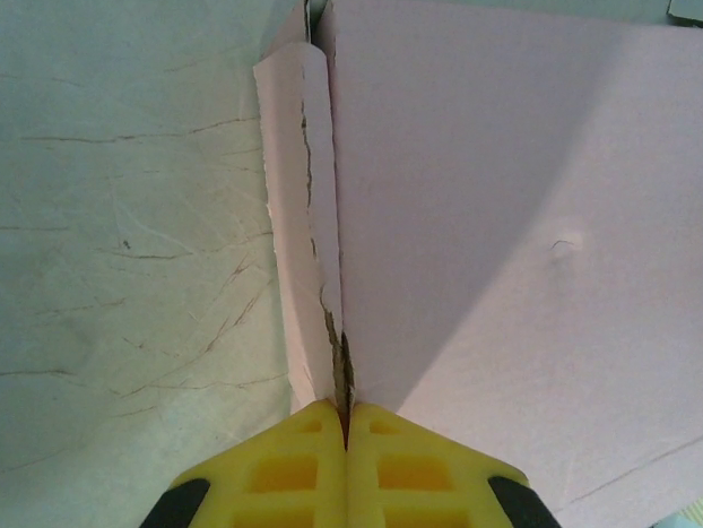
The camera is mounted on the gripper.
The 3D distance between the spot at (228,185) and the spot at (364,107) comes to 3.5cm.
The camera is separated from the spot at (258,114) by 9.6cm.
The camera sees the spot at (228,185) at a depth of 9.5cm.
The spot at (454,104) is at a depth of 8.8cm.
From where the picture was taken, the spot at (582,429) is about 13.4cm away.
From where the picture was taken, the spot at (278,317) is about 11.1cm away.
Seen from the camera, the spot at (364,107) lies at a depth of 7.9cm.
Along the camera's viewing axis, the spot at (563,131) is 10.3cm out.
